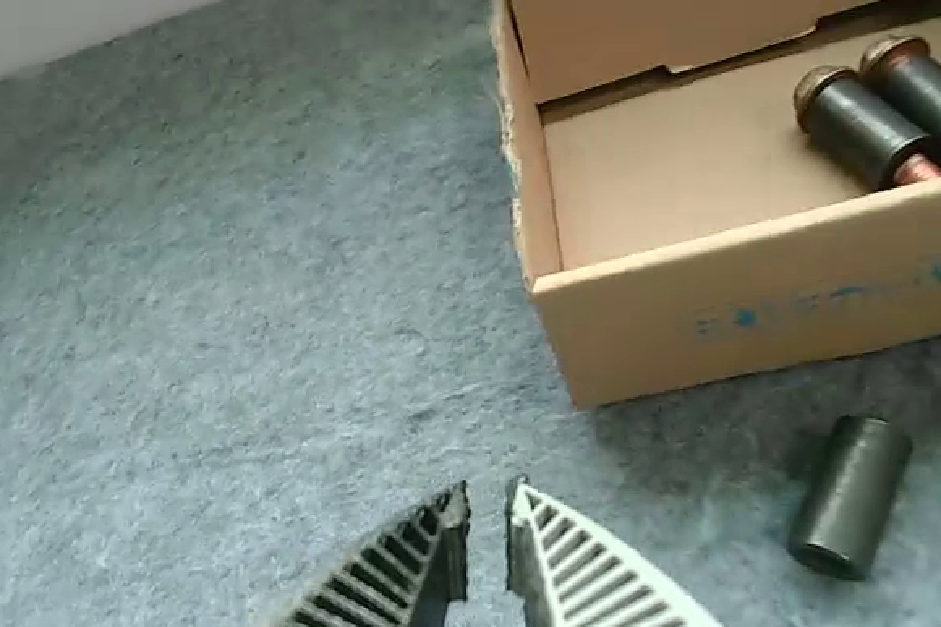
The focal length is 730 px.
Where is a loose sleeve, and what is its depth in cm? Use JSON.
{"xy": [851, 494], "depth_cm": 16.2}
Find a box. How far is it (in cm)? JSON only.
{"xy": [755, 310], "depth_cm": 16.9}
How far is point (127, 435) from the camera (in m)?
0.263
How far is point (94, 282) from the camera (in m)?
0.315
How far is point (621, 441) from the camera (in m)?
0.202
